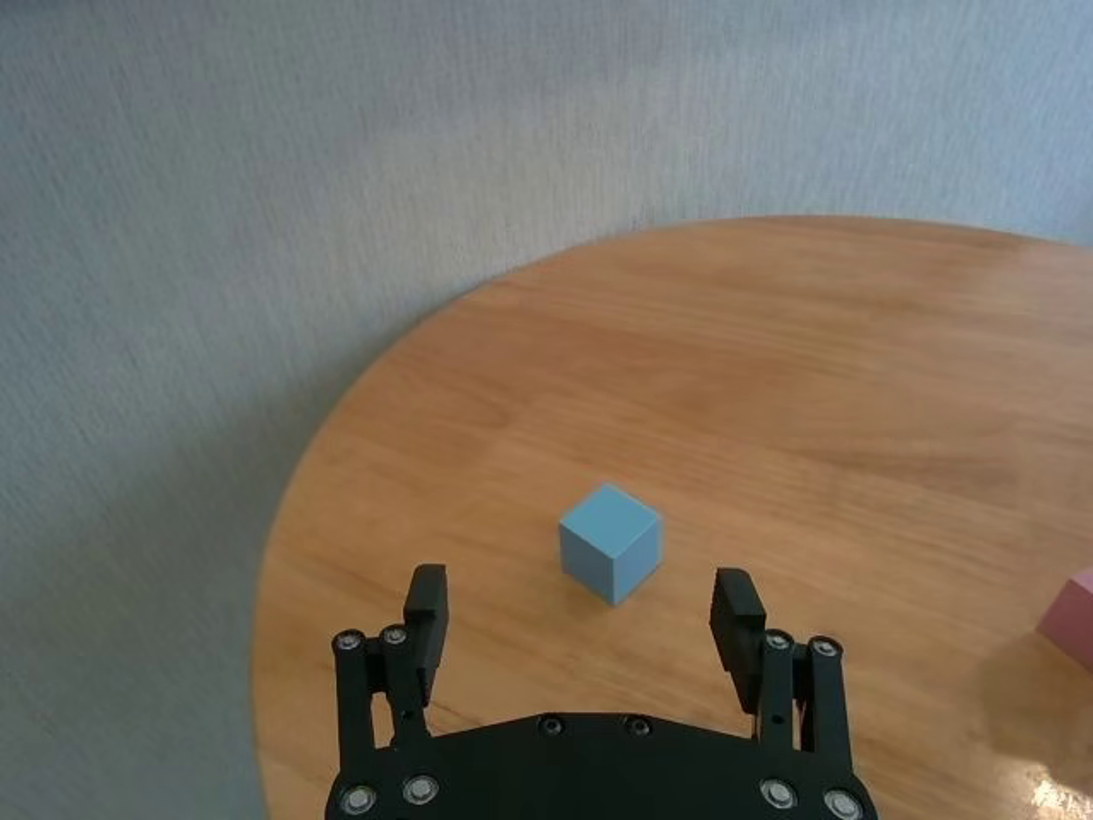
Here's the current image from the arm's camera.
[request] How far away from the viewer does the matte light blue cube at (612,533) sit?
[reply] about 0.262 metres
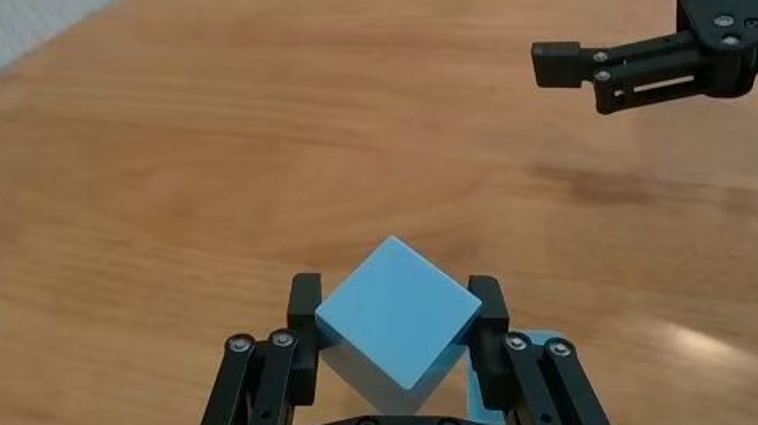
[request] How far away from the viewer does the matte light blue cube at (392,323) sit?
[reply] about 0.156 metres
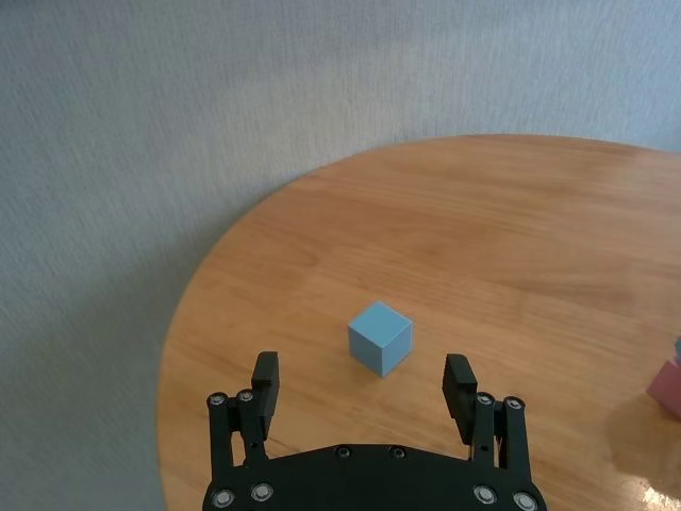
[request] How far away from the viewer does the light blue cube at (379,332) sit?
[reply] about 0.262 metres
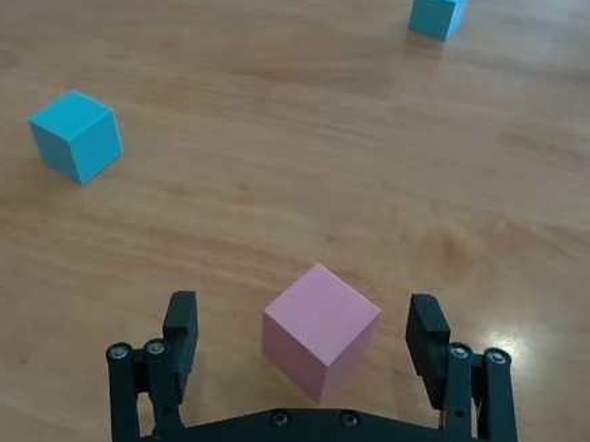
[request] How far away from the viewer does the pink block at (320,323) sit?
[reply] about 0.182 metres
